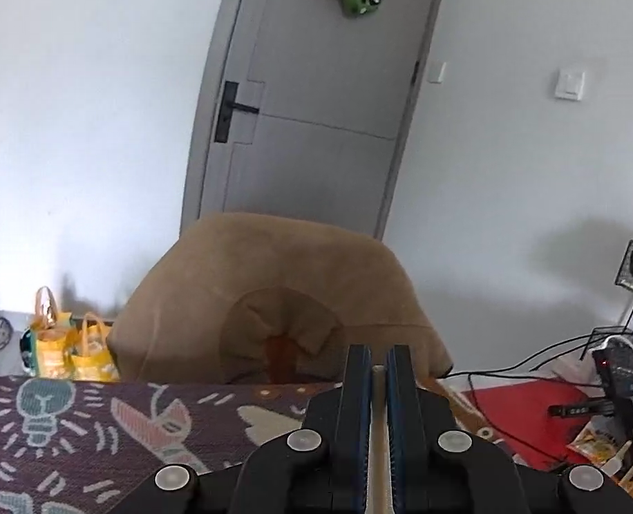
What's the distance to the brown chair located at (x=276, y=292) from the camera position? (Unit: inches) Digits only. 28.0
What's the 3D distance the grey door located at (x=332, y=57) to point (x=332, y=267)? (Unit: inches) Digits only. 44.7
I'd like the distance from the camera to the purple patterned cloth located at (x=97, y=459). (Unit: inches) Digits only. 14.3
